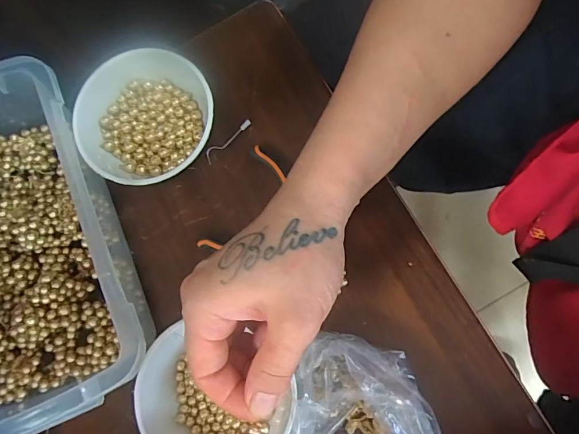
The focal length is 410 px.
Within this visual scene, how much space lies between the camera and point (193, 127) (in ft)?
1.191

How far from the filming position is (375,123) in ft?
0.709

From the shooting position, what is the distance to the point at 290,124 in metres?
0.370

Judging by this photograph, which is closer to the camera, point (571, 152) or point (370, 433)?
point (370, 433)

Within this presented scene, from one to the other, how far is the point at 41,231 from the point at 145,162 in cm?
9.9

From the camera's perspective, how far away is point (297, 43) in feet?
1.247

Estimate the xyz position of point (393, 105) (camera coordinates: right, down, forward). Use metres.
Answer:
(0.056, -0.060, 0.221)

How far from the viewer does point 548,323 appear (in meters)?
0.448

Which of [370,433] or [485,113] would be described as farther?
[485,113]

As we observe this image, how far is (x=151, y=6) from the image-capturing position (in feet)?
2.010

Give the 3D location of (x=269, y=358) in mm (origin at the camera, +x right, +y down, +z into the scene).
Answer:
(-10, 69, 199)

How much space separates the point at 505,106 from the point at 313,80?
167 mm

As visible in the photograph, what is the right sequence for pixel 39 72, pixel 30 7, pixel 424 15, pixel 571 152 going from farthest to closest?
pixel 30 7, pixel 571 152, pixel 39 72, pixel 424 15

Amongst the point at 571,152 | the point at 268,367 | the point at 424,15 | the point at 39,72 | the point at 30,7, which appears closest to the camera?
the point at 268,367

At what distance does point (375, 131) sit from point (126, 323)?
0.203 meters

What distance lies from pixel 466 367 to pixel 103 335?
0.288 meters

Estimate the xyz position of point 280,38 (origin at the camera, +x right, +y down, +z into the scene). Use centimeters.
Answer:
(-0.8, -16.6, 38.1)

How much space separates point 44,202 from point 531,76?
412 mm

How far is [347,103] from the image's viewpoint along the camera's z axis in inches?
8.73

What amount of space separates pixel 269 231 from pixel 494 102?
25.7cm

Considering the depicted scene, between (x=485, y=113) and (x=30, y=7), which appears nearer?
(x=485, y=113)

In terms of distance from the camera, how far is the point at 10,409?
326 mm

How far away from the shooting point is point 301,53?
14.93 inches
